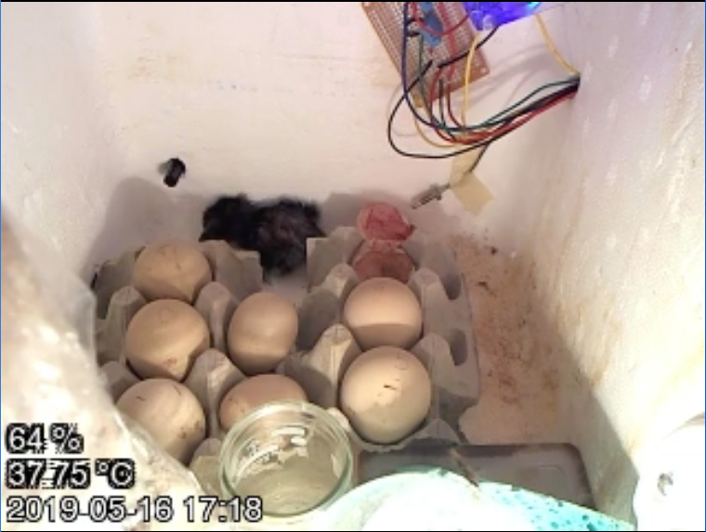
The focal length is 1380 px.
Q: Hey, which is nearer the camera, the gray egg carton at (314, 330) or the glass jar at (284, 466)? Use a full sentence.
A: Comparing how far the gray egg carton at (314, 330) and the glass jar at (284, 466) are from the camera, the nearer is the glass jar.
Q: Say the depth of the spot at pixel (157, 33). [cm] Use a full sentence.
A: The spot at pixel (157, 33) lies at roughly 75.7 centimeters from the camera.
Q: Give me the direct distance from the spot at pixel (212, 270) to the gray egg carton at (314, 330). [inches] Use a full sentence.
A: Measured point to point, the spot at pixel (212, 270) and the gray egg carton at (314, 330) are 2.7 inches apart.
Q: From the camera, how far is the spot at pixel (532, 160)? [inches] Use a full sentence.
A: The depth of the spot at pixel (532, 160) is 31.6 inches.
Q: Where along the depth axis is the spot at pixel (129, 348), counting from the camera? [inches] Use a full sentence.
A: Measured from the camera, the spot at pixel (129, 348) is 28.6 inches away.
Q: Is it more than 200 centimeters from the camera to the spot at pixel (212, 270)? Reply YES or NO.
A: NO.
